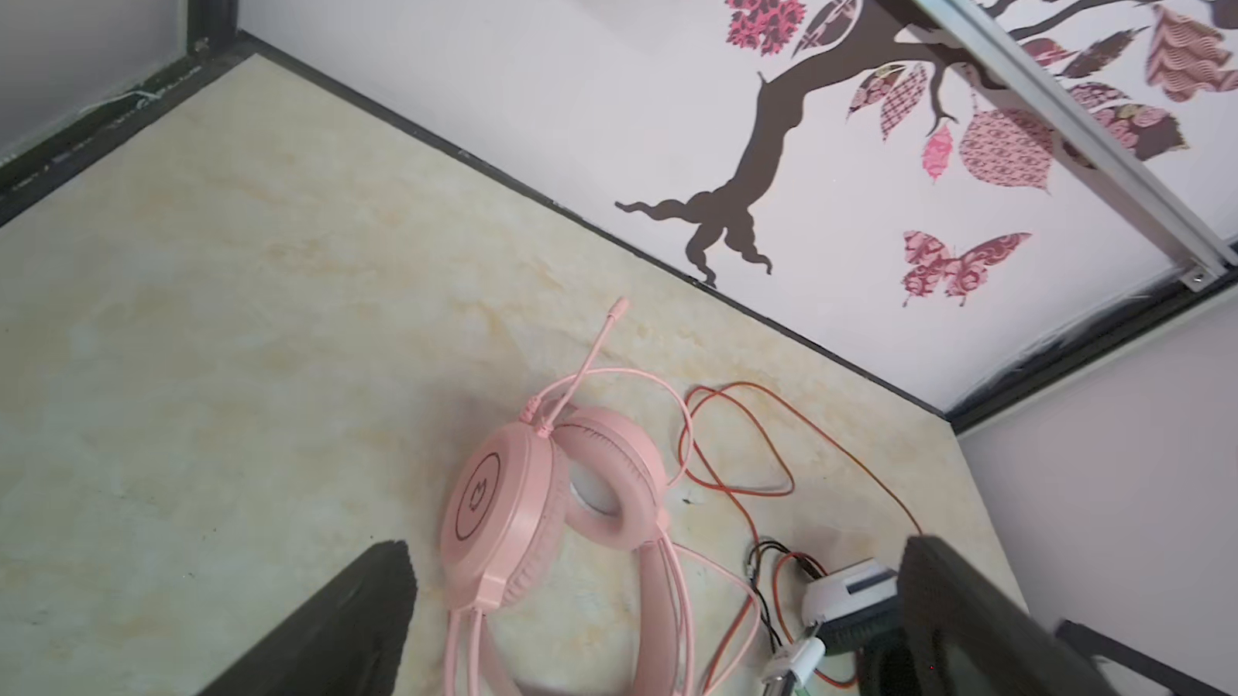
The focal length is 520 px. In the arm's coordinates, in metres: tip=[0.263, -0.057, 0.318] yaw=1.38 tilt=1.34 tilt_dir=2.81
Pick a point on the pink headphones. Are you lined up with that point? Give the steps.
Pink headphones: at (512, 504)
Going straight down, the gripper lands: below the image
Gap right in the image ≈ 0.034 m
Gap up in the image ≈ 0.105 m
Image right, in the arm's axes = (cos(yaw), sin(yaw)) = (cos(1.38), sin(1.38)) = (0.190, 0.982)
Image up, in the arm's axes = (-sin(yaw), cos(yaw)) = (-0.982, 0.190)
Move = gap right × image right + gap up × image up = 0.034 × (0.190, 0.982) + 0.105 × (-0.982, 0.190) = (-0.097, 0.053) m
Target = tip + move = (0.263, -0.057) + (-0.097, 0.053) = (0.166, -0.004) m
Distance to move = √((-0.097)² + 0.053²) = 0.111 m
Lined up (within 0.02 m)? 0.111 ≥ 0.02, so no
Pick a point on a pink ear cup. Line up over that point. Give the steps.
Pink ear cup: at (589, 440)
Going straight down, the gripper lands: below the image
Gap right in the image ≈ 0.080 m
Gap up in the image ≈ 0.160 m
Image right, in the arm's axes = (cos(yaw), sin(yaw)) = (cos(1.38), sin(1.38)) = (0.190, 0.982)
Image up, in the arm's axes = (-sin(yaw), cos(yaw)) = (-0.982, 0.190)
Move = gap right × image right + gap up × image up = 0.080 × (0.190, 0.982) + 0.160 × (-0.982, 0.190) = (-0.142, 0.109) m
Target = tip + move = (0.263, -0.057) + (-0.142, 0.109) = (0.121, 0.052) m
Distance to move = √((-0.142)² + 0.109²) = 0.179 m
Lined up already (within 0.02 m)? 0.179 ≥ 0.02, so no
